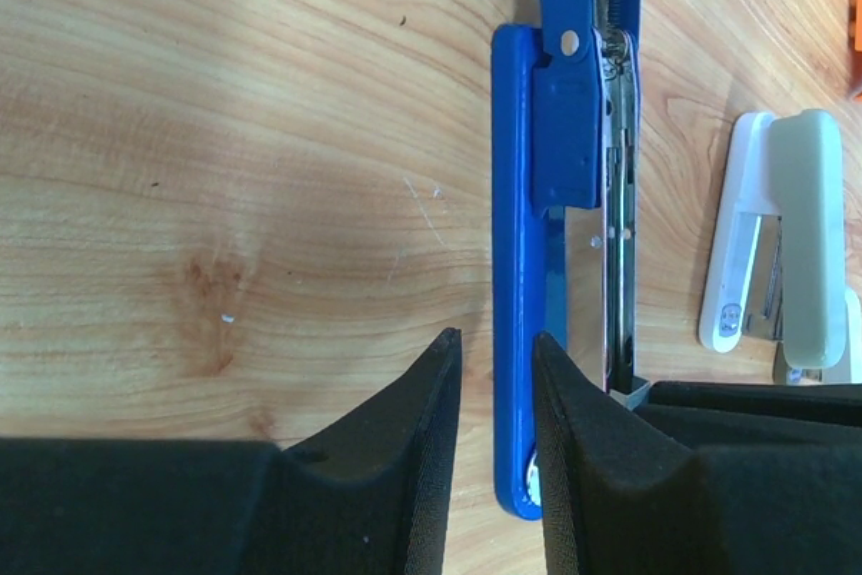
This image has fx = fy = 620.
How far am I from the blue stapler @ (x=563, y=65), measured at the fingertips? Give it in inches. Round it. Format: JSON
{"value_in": 3}
